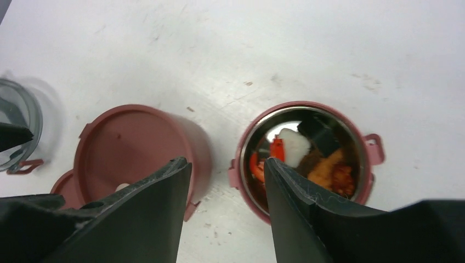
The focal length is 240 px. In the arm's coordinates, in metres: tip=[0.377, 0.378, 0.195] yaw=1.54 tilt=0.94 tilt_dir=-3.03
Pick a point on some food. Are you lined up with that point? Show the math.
Food: at (296, 142)
Going straight down, the gripper lands at: (250, 151)
Gap right in the picture ≈ 0.055 m
Gap up in the picture ≈ 0.013 m
Picture right, in the arm's axes = (cos(yaw), sin(yaw)) = (cos(1.54), sin(1.54)) = (0.031, 1.000)
Picture up, in the arm's axes = (-sin(yaw), cos(yaw)) = (-1.000, 0.031)
Move = gap right · picture right + gap up · picture up = 0.055 · (0.031, 1.000) + 0.013 · (-1.000, 0.031) = (-0.011, 0.055) m
Target = tip + move = (0.377, 0.378) + (-0.011, 0.055) = (0.366, 0.433) m
Distance to move = √((-0.011)² + 0.055²) = 0.056 m
Lined up (within 0.02 m)? 0.056 ≥ 0.02, so no
